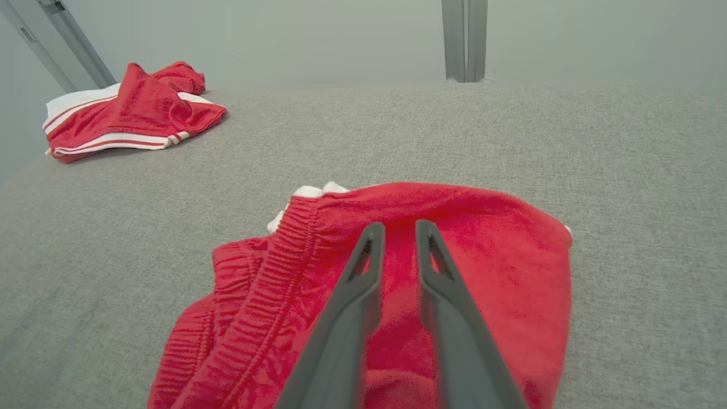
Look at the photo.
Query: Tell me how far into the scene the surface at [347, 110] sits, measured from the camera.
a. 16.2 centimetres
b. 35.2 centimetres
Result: b
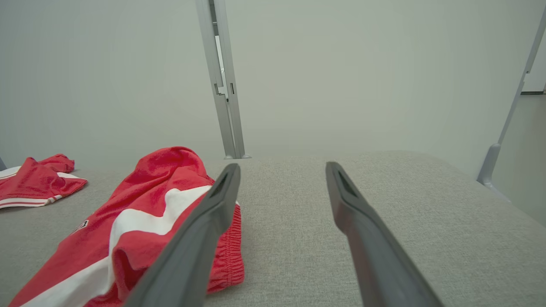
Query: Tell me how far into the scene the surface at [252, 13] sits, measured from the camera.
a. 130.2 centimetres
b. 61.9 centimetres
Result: b
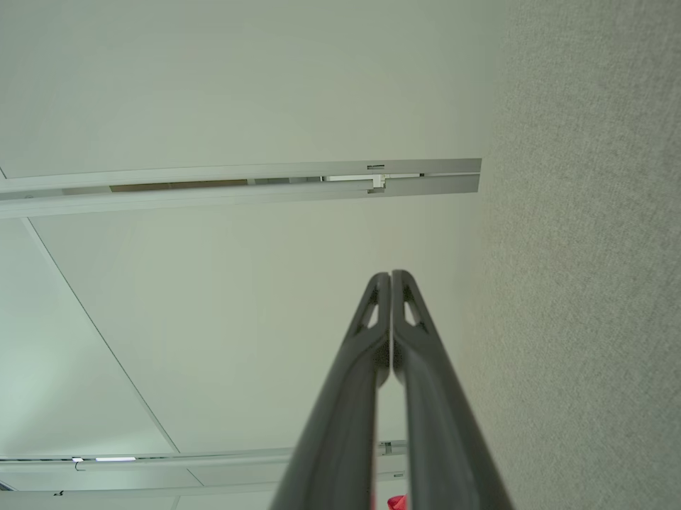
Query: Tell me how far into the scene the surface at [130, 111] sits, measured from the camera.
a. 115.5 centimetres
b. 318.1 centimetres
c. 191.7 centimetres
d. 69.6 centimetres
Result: d
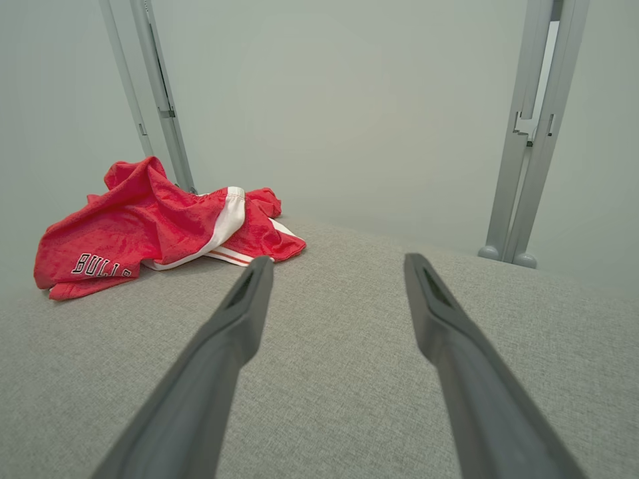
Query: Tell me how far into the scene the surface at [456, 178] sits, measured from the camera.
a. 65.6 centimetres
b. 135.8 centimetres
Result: a
